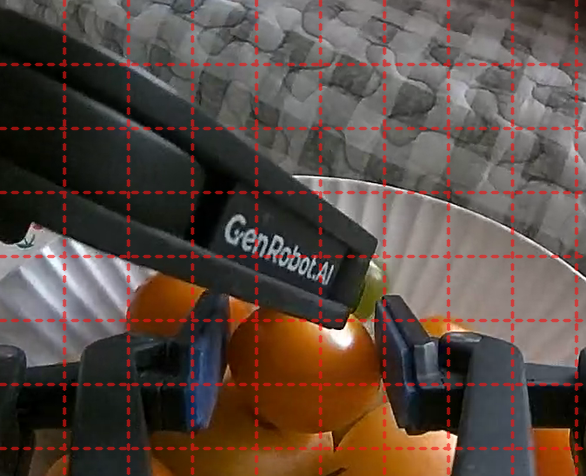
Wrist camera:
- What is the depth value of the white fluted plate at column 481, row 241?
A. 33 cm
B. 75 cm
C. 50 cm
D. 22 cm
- D
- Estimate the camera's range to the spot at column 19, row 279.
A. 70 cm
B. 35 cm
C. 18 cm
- C
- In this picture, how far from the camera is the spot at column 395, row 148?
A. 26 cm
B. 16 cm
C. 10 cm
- A
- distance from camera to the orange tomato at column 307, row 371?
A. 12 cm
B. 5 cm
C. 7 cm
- A
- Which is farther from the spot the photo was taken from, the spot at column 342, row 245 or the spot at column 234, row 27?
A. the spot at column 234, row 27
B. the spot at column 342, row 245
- A
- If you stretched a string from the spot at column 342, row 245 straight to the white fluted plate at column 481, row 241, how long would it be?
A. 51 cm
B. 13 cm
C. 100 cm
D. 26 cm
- B
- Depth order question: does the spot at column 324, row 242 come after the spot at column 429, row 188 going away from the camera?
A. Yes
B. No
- B
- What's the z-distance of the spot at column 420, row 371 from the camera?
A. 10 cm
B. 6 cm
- A
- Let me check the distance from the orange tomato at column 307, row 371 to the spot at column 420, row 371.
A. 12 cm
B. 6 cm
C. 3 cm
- C
